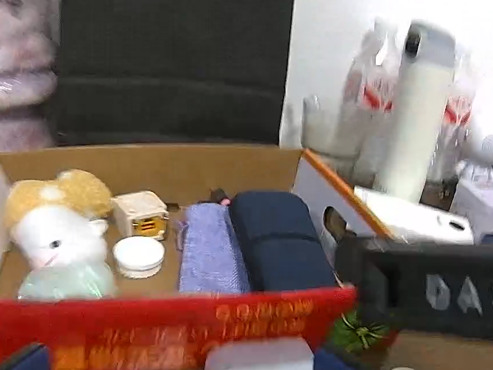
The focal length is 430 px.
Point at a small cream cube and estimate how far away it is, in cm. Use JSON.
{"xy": [142, 214], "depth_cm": 37.9}
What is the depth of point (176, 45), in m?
0.423
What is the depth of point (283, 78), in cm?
43.1
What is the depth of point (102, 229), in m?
0.338
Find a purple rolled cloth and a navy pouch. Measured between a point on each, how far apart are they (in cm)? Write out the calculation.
Purple rolled cloth: at (210, 254), depth ~ 35.5 cm
Navy pouch: at (279, 242), depth ~ 32.8 cm
Gap across the image ~ 5.3 cm
Depth gap = 35.5 - 32.8 = 2.7 cm
Straight-line distance = sqrt(gap across the image**2 + depth gap**2) = sqrt(5.3**2 + 2.7**2) = 5.9 cm
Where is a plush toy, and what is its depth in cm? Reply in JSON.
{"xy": [61, 231], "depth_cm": 32.5}
